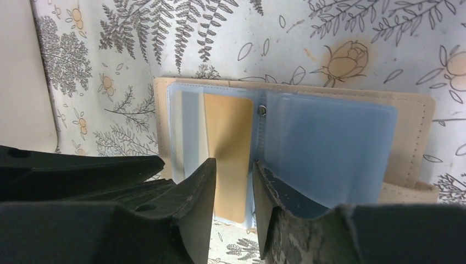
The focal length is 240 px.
1. Should a centred tool travel towards or away from the left side of the frame to grab the tan cover at pixel (403, 190)?
away from
2. After exchanging the two side halves of this picture, would the right half contain the part of the tan cover at pixel (403, 190)?
no
